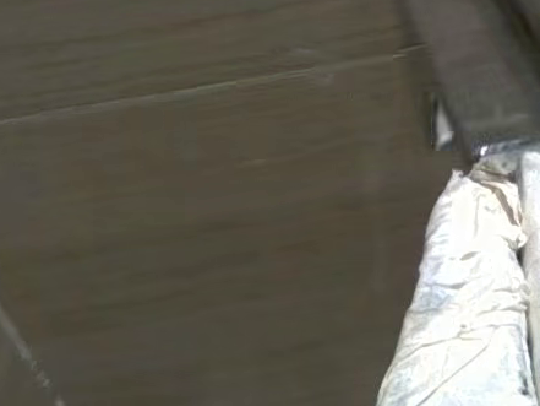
range the surface at (339, 176) to the surface at (9, 87) = 0.176 meters
the surface at (327, 320) depth = 0.544 meters
the surface at (298, 32) distance from lens = 0.410 meters
the surface at (321, 103) camera depth = 0.437 meters
the surface at (310, 61) z-depth = 0.421 meters
the surface at (339, 176) depth from viewpoint = 0.468 meters
the surface at (9, 87) camera range = 0.426 meters
